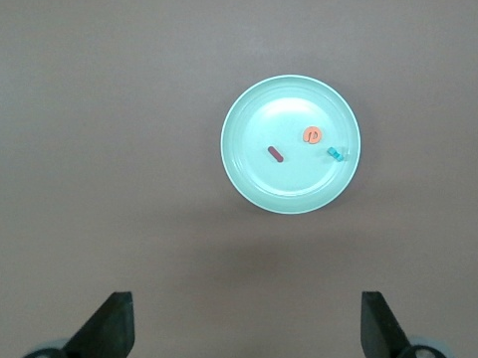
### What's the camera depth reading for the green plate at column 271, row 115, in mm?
558 mm

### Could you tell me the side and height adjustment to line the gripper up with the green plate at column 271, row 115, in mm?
right by 7 mm / up by 83 mm

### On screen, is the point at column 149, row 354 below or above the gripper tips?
below

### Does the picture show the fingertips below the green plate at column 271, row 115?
yes

